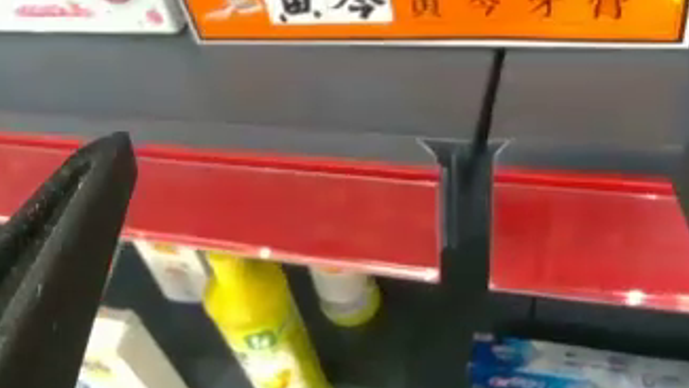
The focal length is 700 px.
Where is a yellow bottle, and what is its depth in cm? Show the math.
Position in the image: (266, 340)
Edge pixels: (234, 355), (304, 325)
Apparent size = sqrt((304 - 234)^2 + (355 - 325)^2) = 76 px
Real size: about 5.5 cm
Distance = focal length * real size / apparent size = 700 * 5.5 / 76 = 50.7 cm
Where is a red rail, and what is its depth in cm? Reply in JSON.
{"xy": [266, 202], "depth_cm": 25.1}
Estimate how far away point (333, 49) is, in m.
0.275
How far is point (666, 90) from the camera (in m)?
0.227
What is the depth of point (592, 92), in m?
0.232
